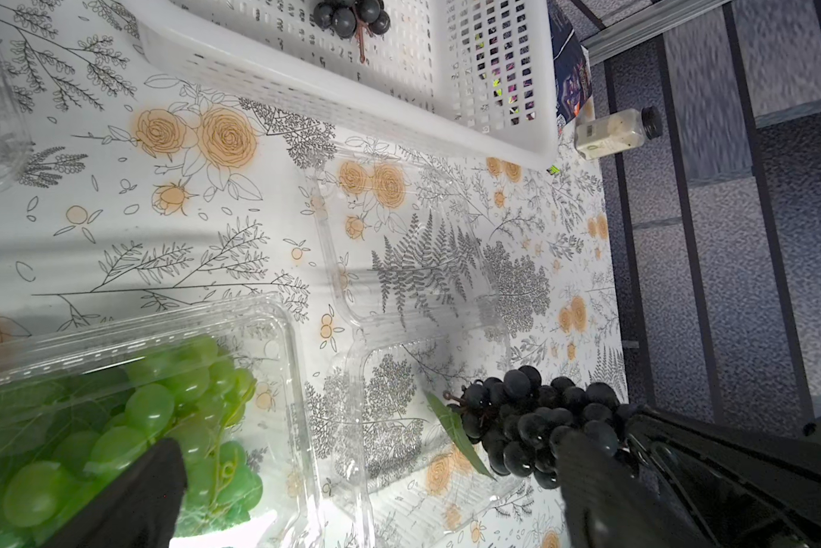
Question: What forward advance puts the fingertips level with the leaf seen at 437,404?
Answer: about 6.9 in

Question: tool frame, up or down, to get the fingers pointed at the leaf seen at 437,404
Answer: down

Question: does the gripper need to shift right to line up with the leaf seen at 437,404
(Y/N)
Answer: Y

